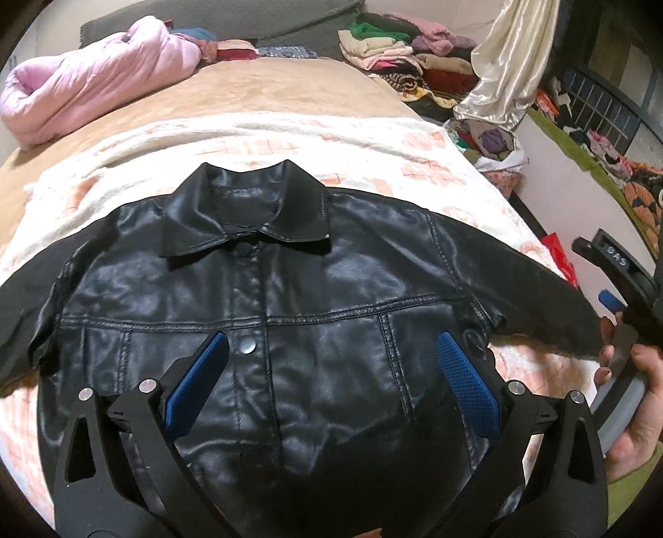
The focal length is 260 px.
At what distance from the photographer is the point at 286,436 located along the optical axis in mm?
155

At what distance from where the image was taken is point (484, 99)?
45.58 inches

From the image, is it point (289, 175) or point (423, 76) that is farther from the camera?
point (423, 76)

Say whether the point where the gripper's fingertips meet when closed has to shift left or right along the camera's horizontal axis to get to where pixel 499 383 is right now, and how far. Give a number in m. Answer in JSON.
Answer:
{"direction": "right", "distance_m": 0.059}

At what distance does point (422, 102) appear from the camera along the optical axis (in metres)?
1.210

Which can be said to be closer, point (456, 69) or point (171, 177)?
point (171, 177)

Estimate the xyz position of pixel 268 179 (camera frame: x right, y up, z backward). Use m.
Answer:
(-0.082, 0.110, -0.316)

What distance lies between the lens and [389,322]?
22.2 cm

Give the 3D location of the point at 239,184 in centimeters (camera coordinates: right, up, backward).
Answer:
(-12.3, 10.6, -31.9)

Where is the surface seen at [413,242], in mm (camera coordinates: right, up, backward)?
(94, 23, -277)

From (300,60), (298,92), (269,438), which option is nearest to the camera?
(269,438)

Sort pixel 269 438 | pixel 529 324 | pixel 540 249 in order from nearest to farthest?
pixel 269 438 < pixel 529 324 < pixel 540 249

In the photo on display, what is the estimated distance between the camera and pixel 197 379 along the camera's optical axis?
78 mm

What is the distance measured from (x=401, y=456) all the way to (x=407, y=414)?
3.8cm

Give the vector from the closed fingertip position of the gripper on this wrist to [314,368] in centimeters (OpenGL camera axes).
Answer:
(-1.3, -5.0, -6.3)

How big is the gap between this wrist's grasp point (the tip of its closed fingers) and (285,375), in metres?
0.085

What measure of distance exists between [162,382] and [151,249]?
0.669 ft

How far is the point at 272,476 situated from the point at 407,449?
10.7 cm

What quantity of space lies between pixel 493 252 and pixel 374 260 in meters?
0.168

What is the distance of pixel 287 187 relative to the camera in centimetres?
29.0

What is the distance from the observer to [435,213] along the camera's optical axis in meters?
0.313

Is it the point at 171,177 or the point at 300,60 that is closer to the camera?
the point at 171,177

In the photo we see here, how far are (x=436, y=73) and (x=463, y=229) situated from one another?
144.8cm

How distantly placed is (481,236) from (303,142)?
337mm

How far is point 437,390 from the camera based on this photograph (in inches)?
7.31

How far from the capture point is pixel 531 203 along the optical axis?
1.254m

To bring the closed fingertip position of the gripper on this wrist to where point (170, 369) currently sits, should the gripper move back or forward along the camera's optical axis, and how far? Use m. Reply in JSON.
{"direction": "back", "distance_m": 0.056}
